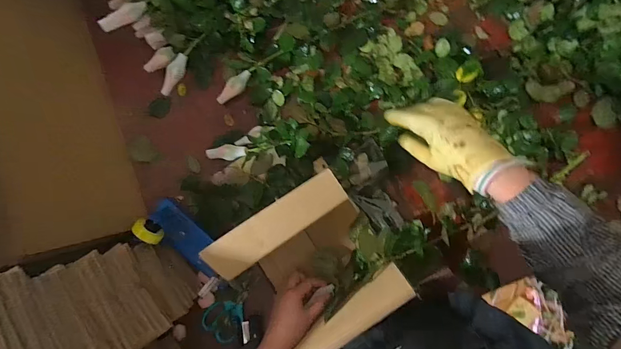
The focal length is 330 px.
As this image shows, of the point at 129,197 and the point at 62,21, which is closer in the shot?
the point at 62,21

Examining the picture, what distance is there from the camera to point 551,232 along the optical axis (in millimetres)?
351

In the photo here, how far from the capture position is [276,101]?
2.209 ft

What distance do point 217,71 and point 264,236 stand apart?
41.1 centimetres

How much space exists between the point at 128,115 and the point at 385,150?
0.555m

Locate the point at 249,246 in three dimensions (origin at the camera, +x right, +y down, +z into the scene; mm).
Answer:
(-84, 100, 457)

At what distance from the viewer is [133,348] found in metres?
0.455

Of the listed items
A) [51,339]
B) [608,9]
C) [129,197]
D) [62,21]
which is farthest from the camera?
[129,197]

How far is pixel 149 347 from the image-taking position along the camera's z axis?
1.953ft

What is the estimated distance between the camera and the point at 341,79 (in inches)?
26.10

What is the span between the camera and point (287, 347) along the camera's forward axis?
0.519 meters

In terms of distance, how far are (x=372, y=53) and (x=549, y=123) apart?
1.206ft

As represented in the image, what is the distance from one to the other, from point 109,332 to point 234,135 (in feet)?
1.271

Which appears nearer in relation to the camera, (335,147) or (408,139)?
(408,139)

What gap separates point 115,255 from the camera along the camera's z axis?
52.3cm

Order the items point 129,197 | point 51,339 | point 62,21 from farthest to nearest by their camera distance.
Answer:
1. point 129,197
2. point 62,21
3. point 51,339

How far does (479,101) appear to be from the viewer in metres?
0.623

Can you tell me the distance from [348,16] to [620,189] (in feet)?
2.027

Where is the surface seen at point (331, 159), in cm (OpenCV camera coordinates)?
(4.3, -3.0, 64.6)

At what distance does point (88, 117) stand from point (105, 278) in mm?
561

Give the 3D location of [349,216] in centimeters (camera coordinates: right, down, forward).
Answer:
(7.6, 7.9, 62.4)

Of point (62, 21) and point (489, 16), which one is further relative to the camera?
point (62, 21)

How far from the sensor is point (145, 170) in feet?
2.153
